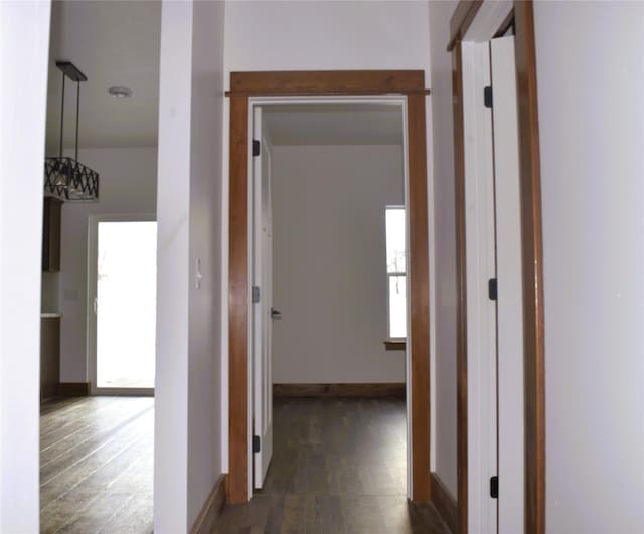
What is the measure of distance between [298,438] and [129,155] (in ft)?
12.5

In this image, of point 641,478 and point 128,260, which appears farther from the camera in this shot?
point 128,260

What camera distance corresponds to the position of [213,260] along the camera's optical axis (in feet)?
8.68

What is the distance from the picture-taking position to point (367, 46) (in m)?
2.95

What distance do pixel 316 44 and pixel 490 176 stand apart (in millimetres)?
1265

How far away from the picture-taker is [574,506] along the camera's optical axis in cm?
131

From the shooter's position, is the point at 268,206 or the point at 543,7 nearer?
the point at 543,7

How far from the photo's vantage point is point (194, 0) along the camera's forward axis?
7.15 feet

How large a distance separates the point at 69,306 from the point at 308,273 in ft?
8.58

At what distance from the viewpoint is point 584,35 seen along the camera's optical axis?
124 centimetres

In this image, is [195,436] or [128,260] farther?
[128,260]

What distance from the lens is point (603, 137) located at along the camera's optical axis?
3.83 ft

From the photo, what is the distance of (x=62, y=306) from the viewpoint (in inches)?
243

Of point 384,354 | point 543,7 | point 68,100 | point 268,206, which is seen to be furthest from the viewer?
point 384,354

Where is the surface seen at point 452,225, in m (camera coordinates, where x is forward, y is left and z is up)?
(2.45, -0.56, 0.18)

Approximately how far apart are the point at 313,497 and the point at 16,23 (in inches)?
108

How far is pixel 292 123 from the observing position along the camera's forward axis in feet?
17.1

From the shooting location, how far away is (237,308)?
2.87 meters

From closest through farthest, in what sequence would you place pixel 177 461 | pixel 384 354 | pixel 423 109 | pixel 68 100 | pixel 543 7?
1. pixel 543 7
2. pixel 177 461
3. pixel 423 109
4. pixel 68 100
5. pixel 384 354

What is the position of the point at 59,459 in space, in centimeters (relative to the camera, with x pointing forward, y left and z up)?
(365, 169, -124)

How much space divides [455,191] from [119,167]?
4.85m

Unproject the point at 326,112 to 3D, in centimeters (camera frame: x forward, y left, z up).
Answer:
(493, -4, 135)

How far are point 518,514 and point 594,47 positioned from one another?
174 cm
